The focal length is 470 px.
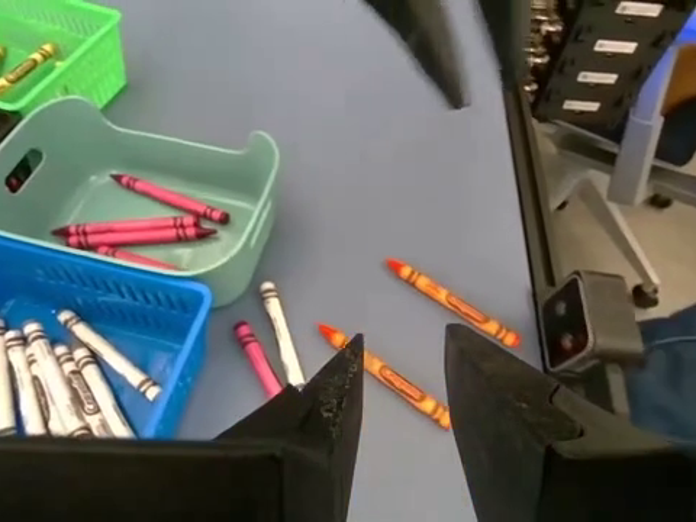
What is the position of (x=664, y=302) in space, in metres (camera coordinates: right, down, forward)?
(0.816, 0.107, 1.196)

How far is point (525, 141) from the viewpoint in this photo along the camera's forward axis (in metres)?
0.36

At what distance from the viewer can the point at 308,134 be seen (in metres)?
0.36

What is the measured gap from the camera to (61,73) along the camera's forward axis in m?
0.30

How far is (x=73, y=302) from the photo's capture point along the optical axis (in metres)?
0.26

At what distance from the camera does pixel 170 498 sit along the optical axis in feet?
0.12

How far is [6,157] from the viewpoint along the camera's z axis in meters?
0.26

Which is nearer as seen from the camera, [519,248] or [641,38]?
[519,248]

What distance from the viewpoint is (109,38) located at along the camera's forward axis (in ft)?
1.10

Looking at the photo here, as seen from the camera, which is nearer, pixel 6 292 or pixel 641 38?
pixel 6 292

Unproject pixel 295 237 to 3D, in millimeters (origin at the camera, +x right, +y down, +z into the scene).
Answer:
(-34, -15, 306)

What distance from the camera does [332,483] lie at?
0.209 ft

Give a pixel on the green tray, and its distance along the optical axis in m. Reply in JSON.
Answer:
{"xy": [84, 29], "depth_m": 0.355}

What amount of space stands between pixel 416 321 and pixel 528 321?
6.8 cm

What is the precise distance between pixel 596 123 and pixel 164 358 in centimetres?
62.6

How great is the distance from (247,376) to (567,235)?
123.9cm

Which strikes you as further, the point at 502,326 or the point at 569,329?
the point at 502,326

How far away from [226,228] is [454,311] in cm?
15.2

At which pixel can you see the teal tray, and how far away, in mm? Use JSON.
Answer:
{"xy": [260, 160], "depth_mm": 284}
